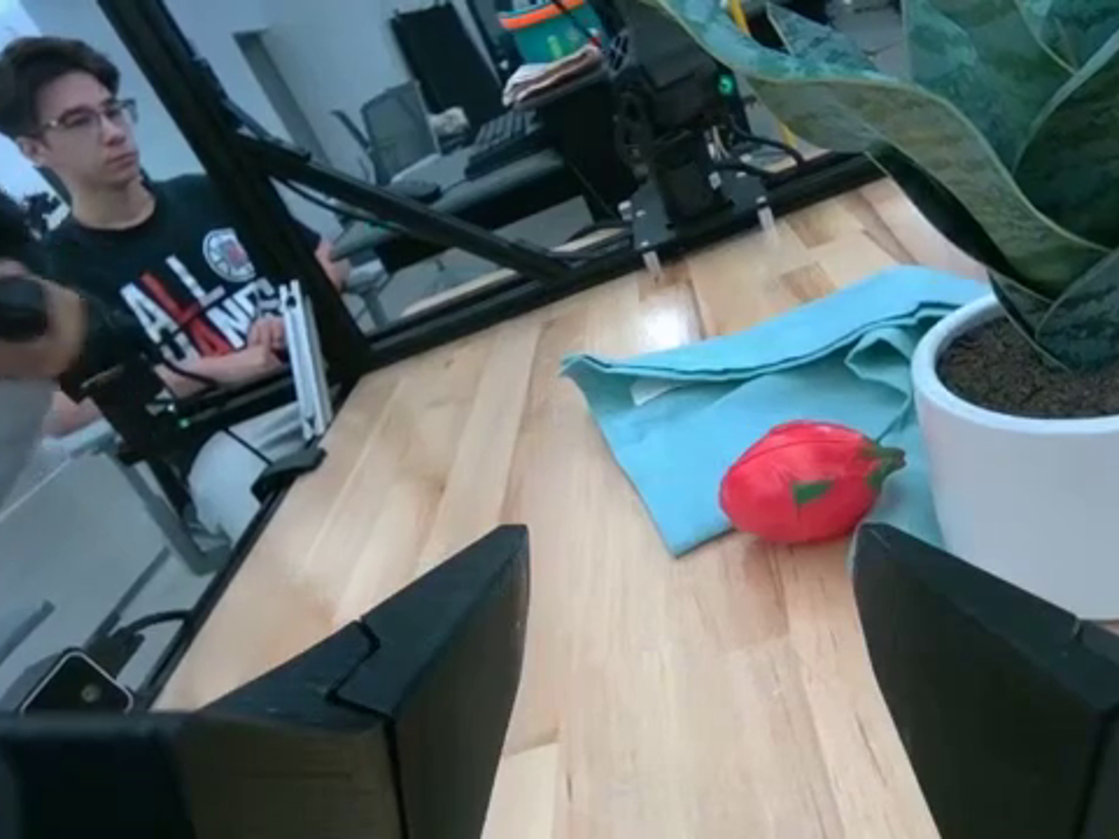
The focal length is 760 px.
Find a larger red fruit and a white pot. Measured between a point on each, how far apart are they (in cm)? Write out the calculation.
Larger red fruit: pixel (803, 485), depth: about 29.4 cm
White pot: pixel (1092, 509), depth: about 21.4 cm
Difference across the image: about 6.4 cm
Depth difference = 29.4 - 21.4 = 8.0 cm
Total distance = sqrt(difference across the image^2 + depth difference^2) = sqrt(6.4^2 + 8.0^2) = 10.2 cm
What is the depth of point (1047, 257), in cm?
19.4
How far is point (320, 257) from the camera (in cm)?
70.7
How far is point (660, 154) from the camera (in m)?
0.661
